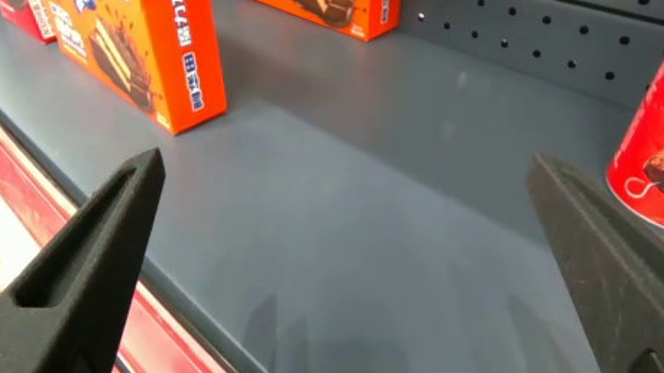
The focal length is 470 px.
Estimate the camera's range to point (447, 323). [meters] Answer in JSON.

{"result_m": 0.207}

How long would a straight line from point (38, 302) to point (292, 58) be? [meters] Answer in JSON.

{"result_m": 0.328}

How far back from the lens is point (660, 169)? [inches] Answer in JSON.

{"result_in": 9.7}

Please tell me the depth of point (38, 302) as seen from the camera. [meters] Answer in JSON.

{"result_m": 0.080}

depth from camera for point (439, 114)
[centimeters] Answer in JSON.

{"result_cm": 31.6}

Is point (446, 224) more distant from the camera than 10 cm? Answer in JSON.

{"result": true}

